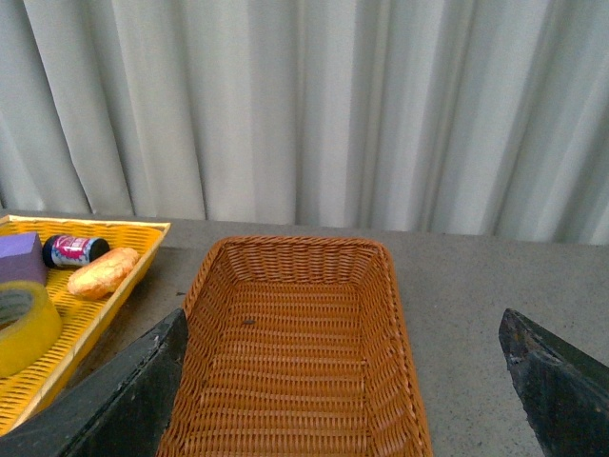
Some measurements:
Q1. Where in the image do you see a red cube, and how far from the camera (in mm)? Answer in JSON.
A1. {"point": null, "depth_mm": null}

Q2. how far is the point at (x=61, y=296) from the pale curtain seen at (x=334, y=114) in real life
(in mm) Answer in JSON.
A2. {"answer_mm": 480}

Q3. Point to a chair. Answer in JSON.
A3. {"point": null}

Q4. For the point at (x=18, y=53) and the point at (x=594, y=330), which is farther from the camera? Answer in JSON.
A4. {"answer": "point at (x=18, y=53)"}

